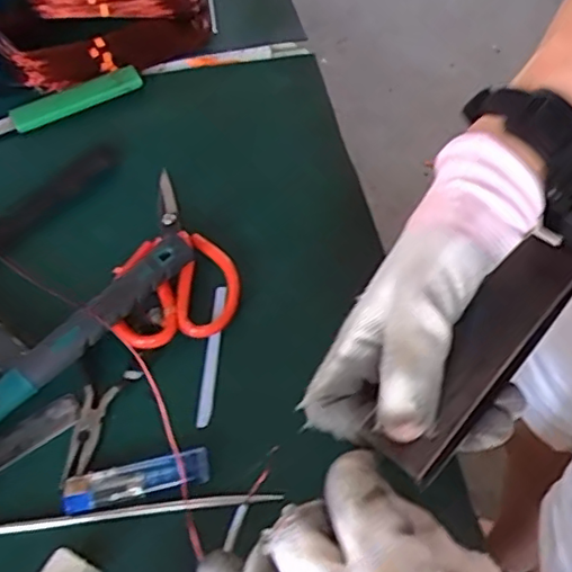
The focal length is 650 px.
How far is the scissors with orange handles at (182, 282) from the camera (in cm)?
50.7
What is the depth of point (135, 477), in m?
0.408
